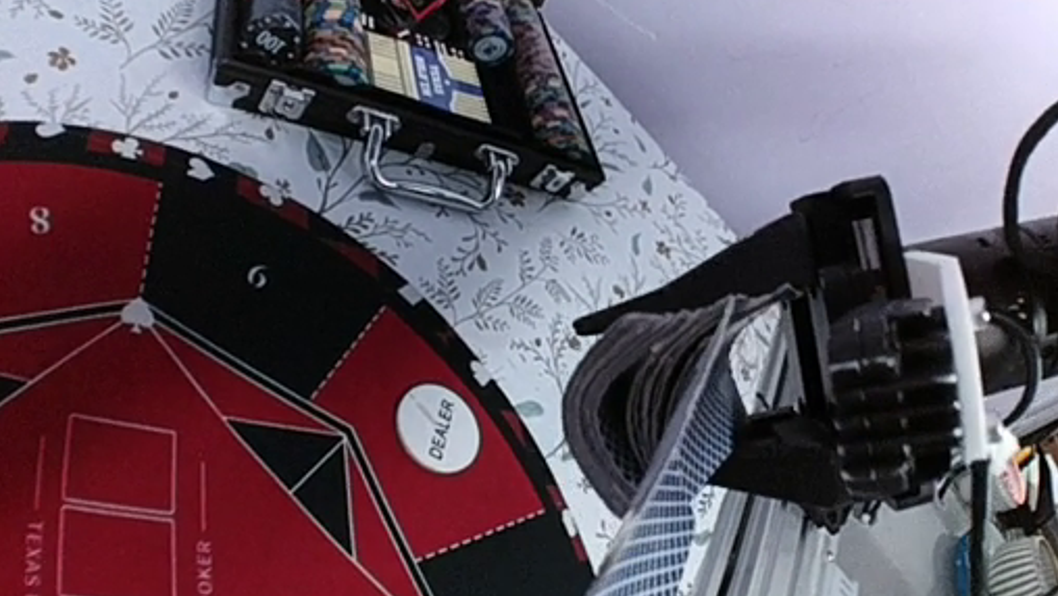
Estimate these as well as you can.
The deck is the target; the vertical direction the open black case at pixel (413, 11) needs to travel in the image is down.
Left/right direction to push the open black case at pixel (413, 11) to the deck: right.
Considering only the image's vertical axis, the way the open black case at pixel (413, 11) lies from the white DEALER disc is up.
